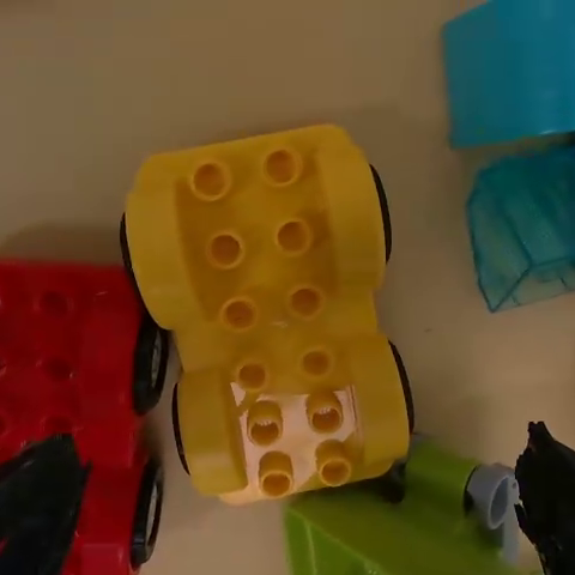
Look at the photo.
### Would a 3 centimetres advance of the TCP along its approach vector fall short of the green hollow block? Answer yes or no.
no

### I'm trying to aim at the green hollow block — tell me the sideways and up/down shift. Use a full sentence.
The alignment correction needed for the green hollow block in the end effector's frame is 1.4 centimetres to the right and 4.3 centimetres down.

